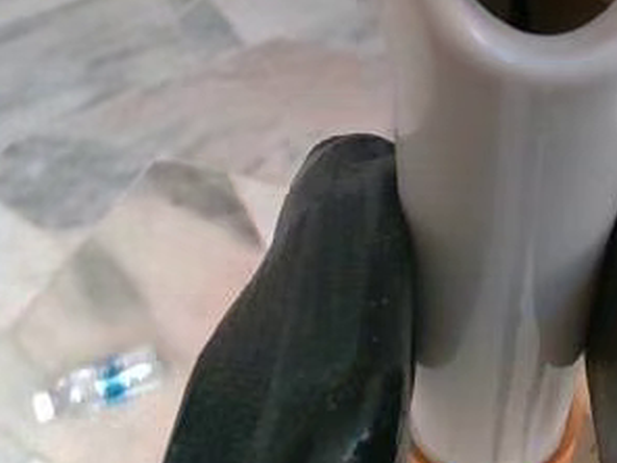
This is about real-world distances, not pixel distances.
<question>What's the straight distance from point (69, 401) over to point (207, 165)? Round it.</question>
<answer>0.36 metres</answer>
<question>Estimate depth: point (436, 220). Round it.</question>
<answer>0.07 metres</answer>
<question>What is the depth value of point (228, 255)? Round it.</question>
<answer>1.07 metres</answer>
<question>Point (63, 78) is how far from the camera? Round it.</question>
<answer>1.29 metres</answer>
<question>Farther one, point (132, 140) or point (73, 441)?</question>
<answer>point (132, 140)</answer>
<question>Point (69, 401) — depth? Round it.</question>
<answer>0.96 metres</answer>
